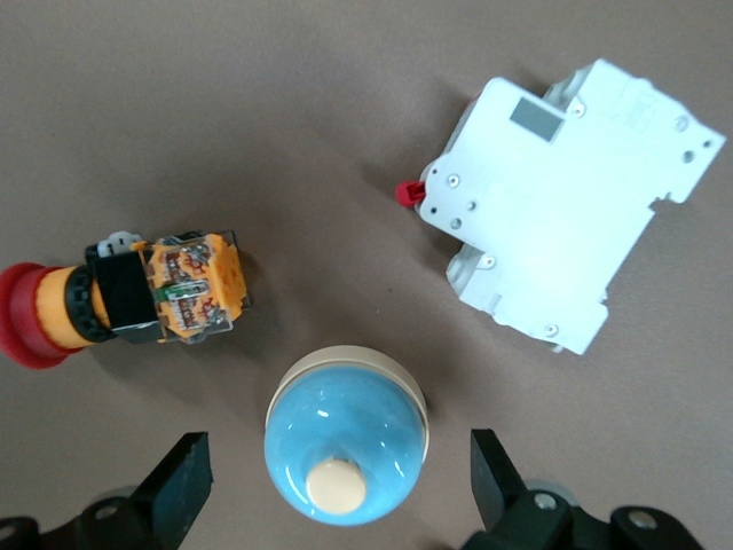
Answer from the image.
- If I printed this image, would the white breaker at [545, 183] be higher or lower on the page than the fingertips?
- Higher.
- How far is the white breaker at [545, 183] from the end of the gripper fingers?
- About 11.2 centimetres.
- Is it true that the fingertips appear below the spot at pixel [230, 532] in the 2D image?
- No.
